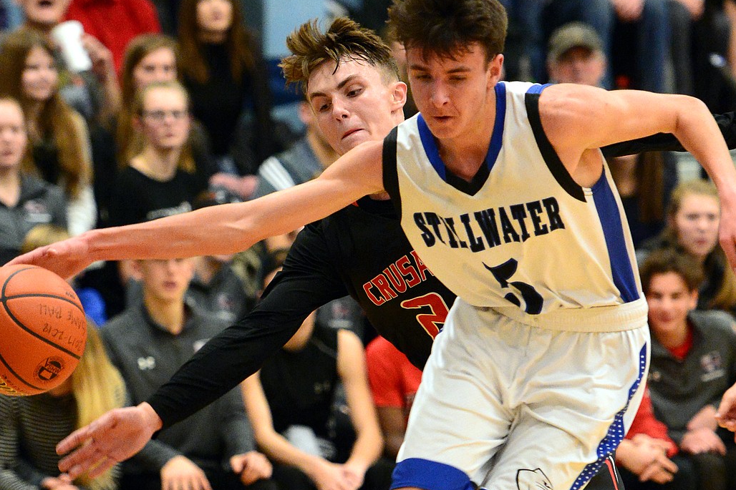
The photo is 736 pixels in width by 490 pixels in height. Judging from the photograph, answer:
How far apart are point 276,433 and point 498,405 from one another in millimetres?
4621

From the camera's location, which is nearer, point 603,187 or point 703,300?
point 603,187

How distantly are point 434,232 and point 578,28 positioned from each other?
27.0 feet

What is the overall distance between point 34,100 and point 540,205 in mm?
7305

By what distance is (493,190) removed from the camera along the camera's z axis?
6.44 metres

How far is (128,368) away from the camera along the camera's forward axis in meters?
11.0

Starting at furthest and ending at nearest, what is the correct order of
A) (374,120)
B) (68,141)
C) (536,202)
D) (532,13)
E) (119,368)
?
(532,13) > (68,141) > (119,368) > (374,120) > (536,202)

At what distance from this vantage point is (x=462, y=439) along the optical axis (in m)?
6.61

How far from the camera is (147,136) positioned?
13.2 meters

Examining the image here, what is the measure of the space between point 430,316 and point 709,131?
6.44ft

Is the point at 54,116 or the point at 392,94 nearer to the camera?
the point at 392,94

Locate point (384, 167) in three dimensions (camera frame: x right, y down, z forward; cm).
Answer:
(5, -23, 661)

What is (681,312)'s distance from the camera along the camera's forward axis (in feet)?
37.9

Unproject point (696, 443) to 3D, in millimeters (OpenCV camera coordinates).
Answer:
(1640, 994, 11058)

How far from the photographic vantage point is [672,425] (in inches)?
449

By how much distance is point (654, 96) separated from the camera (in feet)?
20.3

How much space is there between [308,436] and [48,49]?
3.53 metres

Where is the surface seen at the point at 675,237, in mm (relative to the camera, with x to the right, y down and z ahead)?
(1774, -41, 12764)

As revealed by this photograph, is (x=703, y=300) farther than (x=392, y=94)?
Yes

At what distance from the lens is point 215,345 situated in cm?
752

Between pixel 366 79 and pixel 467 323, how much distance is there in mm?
1351

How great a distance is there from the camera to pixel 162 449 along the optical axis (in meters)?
10.7

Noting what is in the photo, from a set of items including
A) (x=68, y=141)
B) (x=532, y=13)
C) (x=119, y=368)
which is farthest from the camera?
(x=532, y=13)
